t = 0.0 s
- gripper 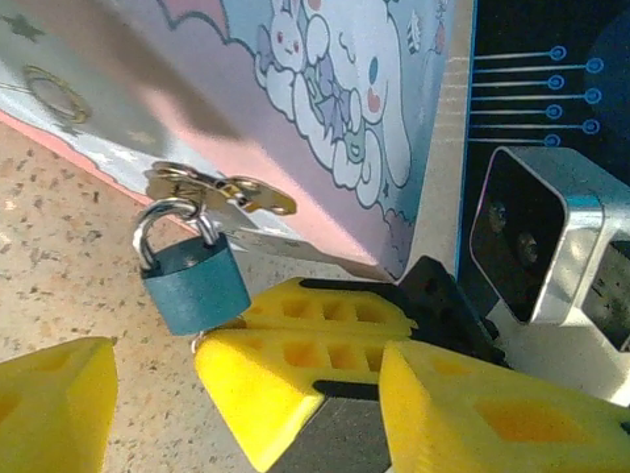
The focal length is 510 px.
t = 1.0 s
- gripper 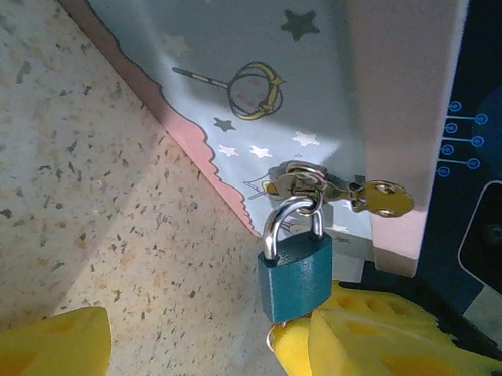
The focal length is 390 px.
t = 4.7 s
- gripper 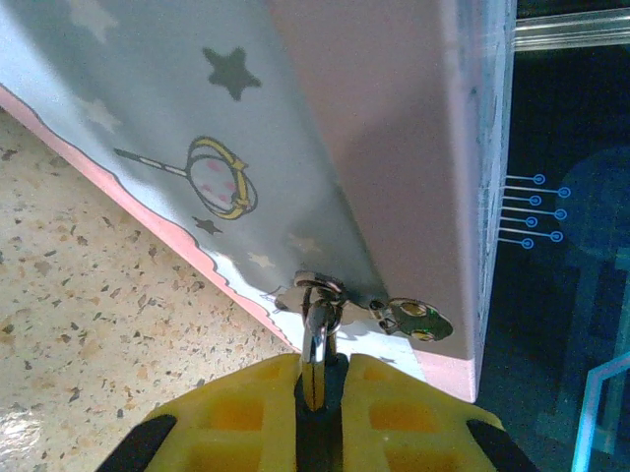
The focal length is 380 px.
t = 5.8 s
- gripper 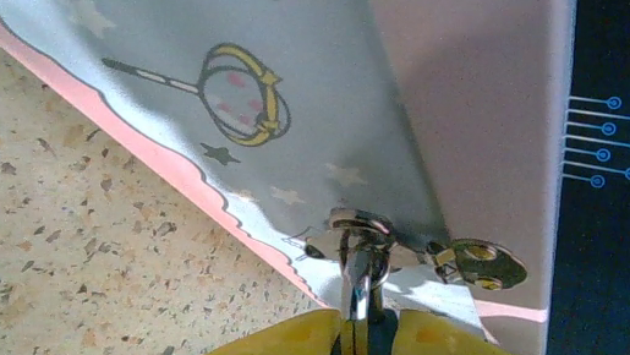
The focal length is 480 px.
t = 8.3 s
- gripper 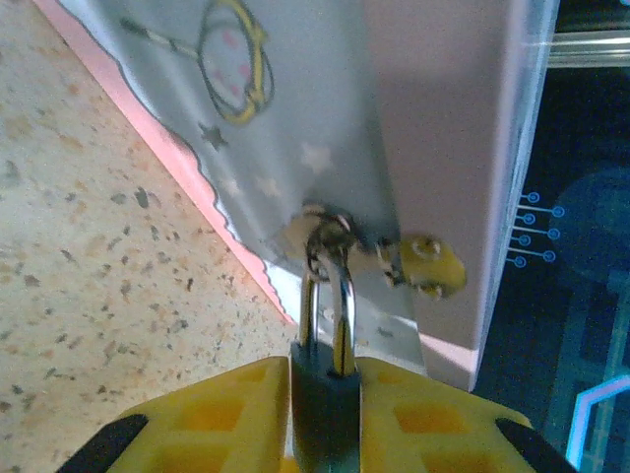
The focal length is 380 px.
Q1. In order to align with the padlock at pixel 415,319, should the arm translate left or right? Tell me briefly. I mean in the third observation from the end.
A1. Right, no doubt.

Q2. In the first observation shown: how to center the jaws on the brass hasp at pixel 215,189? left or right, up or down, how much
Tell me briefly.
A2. The move is 8 mm left and 16 mm up.

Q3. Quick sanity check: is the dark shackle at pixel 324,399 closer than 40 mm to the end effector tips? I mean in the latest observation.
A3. Yep

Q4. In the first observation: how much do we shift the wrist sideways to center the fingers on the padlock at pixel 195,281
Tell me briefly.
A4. Best guess: 14 mm left.

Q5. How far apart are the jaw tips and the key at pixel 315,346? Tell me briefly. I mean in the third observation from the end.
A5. 23 mm.

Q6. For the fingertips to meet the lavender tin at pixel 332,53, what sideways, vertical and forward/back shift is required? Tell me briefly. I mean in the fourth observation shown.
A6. You'd move 3 mm left, 61 mm up and 22 mm back.

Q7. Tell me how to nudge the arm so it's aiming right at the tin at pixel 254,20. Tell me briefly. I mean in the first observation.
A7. Roughly 1 mm right and 56 mm up.

